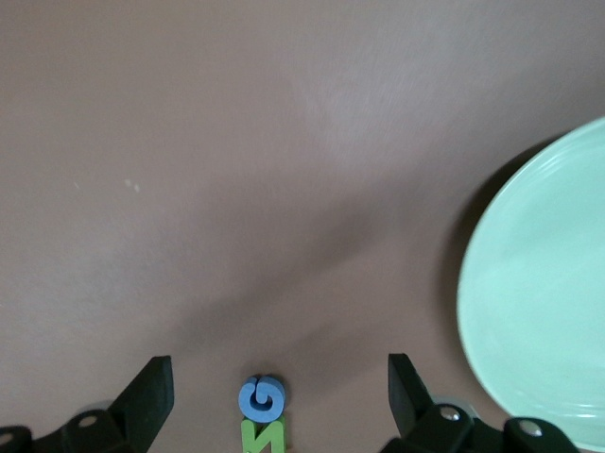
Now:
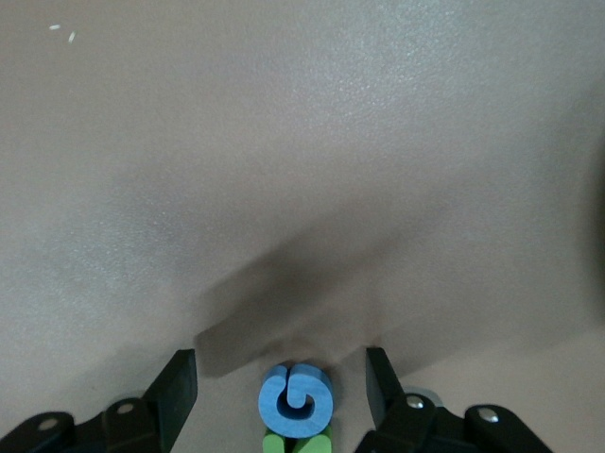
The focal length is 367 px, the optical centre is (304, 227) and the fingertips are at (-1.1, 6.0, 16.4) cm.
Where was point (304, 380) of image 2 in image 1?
[266, 386]
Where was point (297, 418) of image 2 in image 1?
[262, 410]
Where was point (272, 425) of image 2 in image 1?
[247, 413]
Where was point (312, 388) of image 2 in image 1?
[271, 391]
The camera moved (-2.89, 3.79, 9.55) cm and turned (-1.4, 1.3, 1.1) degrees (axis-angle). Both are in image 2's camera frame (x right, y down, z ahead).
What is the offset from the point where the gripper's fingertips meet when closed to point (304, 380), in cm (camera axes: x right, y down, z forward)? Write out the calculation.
Match in image 1: (266, 386)
Lens distortion: small
Without the rotation = (266, 386) rotated by (1.4, -1.3, -1.1) degrees = (261, 377)
Disparity in x = 261 − 304 = -43 px
Pixels from centre = 261 − 304 = -43 px
Depth = (focal length × move right − pixels from centre × move ahead) / disparity = (367 × (-2.89) − (-43) × 9.55) / (-43) = (-1060.63 − (-410.65)) / (-43) = -649.98 / (-43) = 15.1 cm
Right of the camera = (x − centre x) × depth / focal length = (304 − 304) × 15.1 / 367 = 0.0 cm
Down from the camera = (y − centre y) × depth / focal length = (380 − 227) × 15.1 / 367 = 6.3 cm
From the fingertips = (right, down, depth) − fingertips = (0.0, 6.3, 15.1) − (-1.1, 6.0, 16.4) = (1.1, 0.3, -1.3) cm
Between the fingers? yes
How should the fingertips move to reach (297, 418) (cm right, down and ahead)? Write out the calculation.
Match in image 1: (262, 410)
Lens distortion: small
Without the rotation = (262, 410) rotated by (1.4, -1.3, -1.1) degrees = (257, 400)
Disparity in x = 257 − 297 = -40 px
Pixels from centre = 257 − 304 = -47 px
Depth = (focal length × move right − pixels from centre × move ahead) / disparity = (367 × (-2.89) − (-47) × 9.55) / (-40) = (-1060.63 − (-448.85)) / (-40) = -611.78 / (-40) = 15.3 cm
Right of the camera = (x − centre x) × depth / focal length = (297 − 304) × 15.3 / 367 = -0.3 cm
Down from the camera = (y − centre y) × depth / focal length = (418 − 227) × 15.3 / 367 = 8.0 cm
From the fingertips = (right, down, depth) − fingertips = (-0.3, 8.0, 15.3) − (-1.1, 6.0, 16.4) = (0.8, 2.0, -1.1) cm
Between the fingers? no
